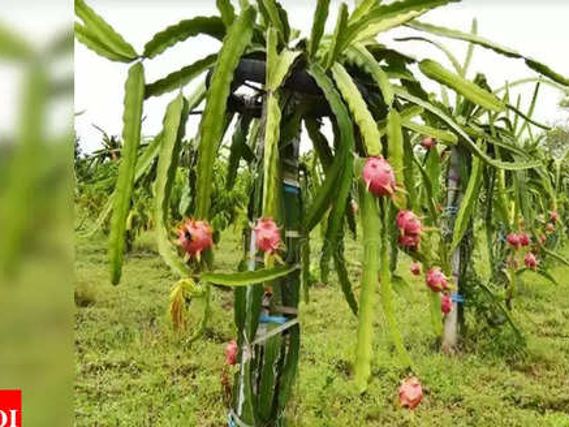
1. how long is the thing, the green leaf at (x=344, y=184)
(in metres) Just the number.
0.74
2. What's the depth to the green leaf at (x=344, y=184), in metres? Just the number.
2.21
